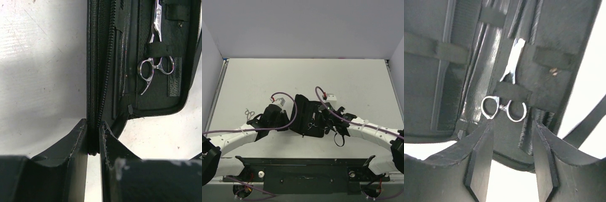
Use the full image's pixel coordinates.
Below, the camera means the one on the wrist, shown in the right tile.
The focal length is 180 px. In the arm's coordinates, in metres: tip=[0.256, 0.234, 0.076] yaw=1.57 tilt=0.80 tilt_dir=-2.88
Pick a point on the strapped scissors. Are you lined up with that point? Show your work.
Strapped scissors: at (514, 60)
Spot straight below the gripper: (527, 111)
Error right in the image ≈ -0.017 m
Error up in the image ≈ 0.059 m
Image right, in the arm's axes = (cos(yaw), sin(yaw)) = (cos(1.57), sin(1.57)) = (0.001, 1.000)
Image up, in the arm's axes = (-sin(yaw), cos(yaw)) = (-1.000, 0.001)
Move = error right × image right + error up × image up = -0.017 × (0.001, 1.000) + 0.059 × (-1.000, 0.001) = (-0.059, -0.017) m
New position = tip + move = (0.256, 0.234) + (-0.059, -0.017) = (0.197, 0.217) m
Length of the move = √((-0.059)² + (-0.017)²) = 0.061 m
Lined up (within 0.02 m)? 0.061 ≥ 0.02, so no
